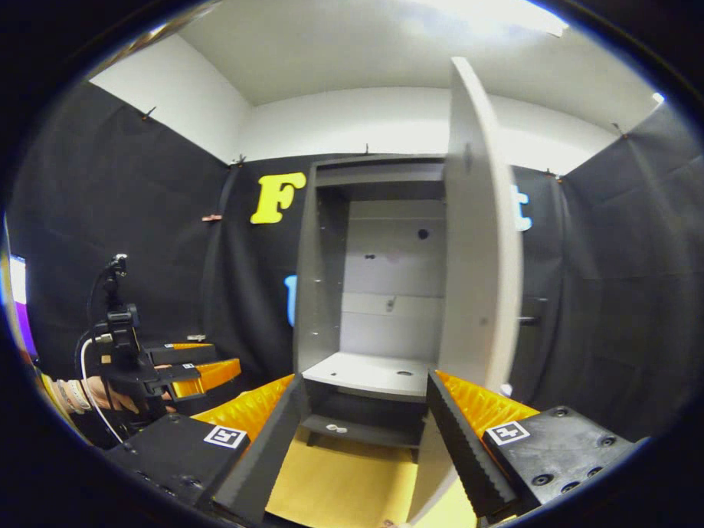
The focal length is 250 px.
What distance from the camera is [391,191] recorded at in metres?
0.699

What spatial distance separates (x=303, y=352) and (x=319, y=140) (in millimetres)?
1376

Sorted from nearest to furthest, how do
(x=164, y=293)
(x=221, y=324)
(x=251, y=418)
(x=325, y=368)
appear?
(x=251, y=418) → (x=325, y=368) → (x=164, y=293) → (x=221, y=324)

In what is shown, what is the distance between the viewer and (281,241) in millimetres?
1077

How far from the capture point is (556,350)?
70.4cm

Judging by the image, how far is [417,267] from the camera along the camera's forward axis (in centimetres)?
76.0

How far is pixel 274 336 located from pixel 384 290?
0.570 meters

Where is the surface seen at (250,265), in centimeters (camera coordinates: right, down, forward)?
(-47.4, 0.8, 108.2)

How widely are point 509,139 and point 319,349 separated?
5.284 feet

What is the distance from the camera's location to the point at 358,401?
0.716 meters

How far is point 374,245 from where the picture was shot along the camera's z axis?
81.2 centimetres

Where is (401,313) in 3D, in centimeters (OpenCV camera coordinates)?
(15.5, 17.7, 74.1)

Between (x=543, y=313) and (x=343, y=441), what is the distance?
951mm

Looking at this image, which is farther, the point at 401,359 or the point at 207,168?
the point at 207,168

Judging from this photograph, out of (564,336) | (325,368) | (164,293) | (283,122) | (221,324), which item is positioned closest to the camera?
(325,368)

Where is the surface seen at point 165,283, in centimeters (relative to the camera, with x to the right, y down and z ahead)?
(-82.6, 9.7, 85.5)

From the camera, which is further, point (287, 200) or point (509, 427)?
point (287, 200)

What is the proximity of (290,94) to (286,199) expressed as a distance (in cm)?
129.8

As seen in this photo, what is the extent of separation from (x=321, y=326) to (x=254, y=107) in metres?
2.119

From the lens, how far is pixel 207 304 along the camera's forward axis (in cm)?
104.6

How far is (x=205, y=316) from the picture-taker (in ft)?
3.408

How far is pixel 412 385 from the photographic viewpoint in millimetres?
498

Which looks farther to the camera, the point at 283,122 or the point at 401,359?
the point at 283,122
